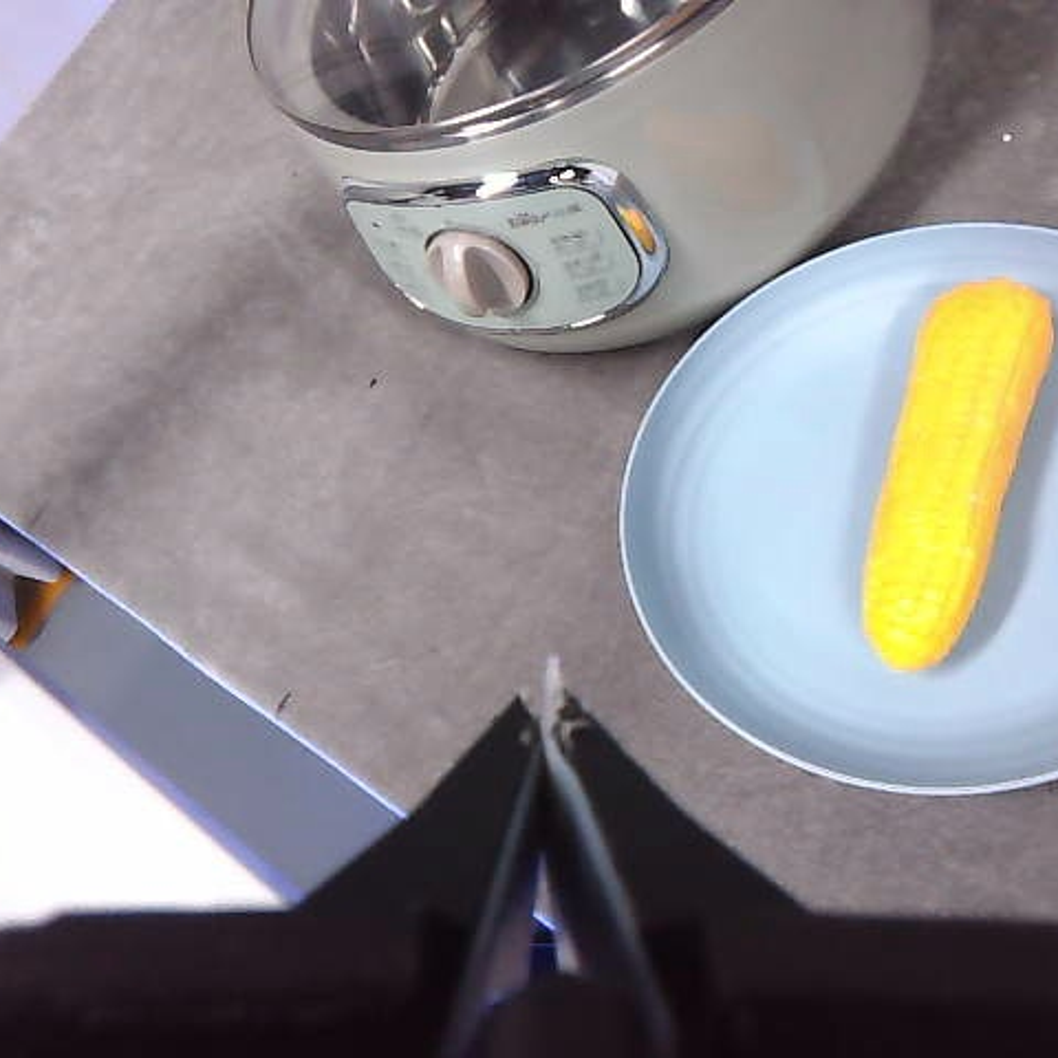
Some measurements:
**how long the yellow corn is? Tell me briefly.**
close to 5.2 inches

**Work out which of the yellow corn and the light-blue plate is closer to the camera. Tell me briefly.**
The yellow corn is the nearer one.

